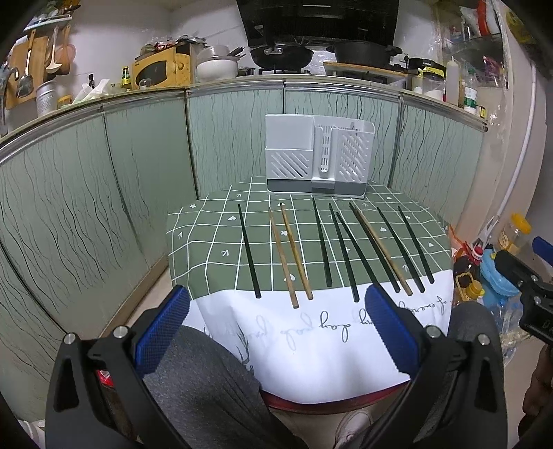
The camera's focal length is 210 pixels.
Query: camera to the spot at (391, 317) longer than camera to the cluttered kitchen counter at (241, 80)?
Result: nope
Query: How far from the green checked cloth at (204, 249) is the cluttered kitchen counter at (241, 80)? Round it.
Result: roughly 72 cm
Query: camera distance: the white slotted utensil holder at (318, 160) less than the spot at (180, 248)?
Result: nope
